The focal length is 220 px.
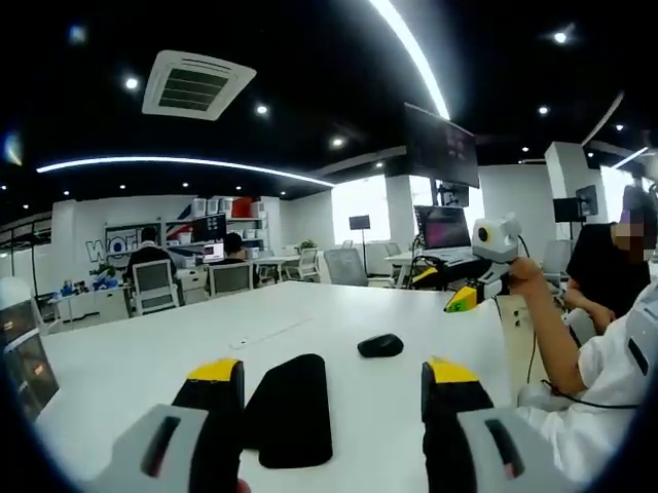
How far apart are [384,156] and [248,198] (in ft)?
11.788

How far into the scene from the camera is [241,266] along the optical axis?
1.947 m

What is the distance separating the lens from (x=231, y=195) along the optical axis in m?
5.142

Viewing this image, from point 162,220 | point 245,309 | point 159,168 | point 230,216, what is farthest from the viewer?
point 230,216

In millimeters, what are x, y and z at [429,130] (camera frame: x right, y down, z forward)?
(435, -588, 780)

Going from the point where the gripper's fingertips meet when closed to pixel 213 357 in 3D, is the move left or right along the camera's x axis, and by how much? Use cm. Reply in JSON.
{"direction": "left", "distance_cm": 27.6}

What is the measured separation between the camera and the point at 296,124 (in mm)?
2879

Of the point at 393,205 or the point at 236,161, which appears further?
the point at 393,205

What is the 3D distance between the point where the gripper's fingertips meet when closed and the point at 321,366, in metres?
0.260

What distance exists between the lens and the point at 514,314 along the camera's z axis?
1.852m

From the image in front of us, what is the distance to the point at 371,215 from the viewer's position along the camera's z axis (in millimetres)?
5439

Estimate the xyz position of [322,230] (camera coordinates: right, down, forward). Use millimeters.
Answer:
(-307, -869, 6189)

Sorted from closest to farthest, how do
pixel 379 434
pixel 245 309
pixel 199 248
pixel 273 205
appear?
pixel 379 434
pixel 245 309
pixel 199 248
pixel 273 205

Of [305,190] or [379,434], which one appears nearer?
[379,434]

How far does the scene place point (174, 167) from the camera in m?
3.100

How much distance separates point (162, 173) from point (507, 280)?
16.259ft

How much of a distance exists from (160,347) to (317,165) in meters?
4.865

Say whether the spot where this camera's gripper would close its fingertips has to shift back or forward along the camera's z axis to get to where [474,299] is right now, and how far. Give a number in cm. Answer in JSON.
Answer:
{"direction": "forward", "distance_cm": 15.4}

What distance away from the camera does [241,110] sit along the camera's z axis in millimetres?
2221

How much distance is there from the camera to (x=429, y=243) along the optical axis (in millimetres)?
948

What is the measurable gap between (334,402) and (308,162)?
4.817m

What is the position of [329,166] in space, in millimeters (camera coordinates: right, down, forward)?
(-82, -2202, 4746)

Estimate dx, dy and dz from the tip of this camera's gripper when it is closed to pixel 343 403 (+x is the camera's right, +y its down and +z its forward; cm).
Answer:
(1.9, 16.6, 15.4)

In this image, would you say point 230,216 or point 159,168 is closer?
point 159,168

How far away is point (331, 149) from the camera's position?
3.875 m

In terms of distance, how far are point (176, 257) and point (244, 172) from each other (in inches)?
95.82

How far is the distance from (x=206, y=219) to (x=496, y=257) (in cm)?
310.8
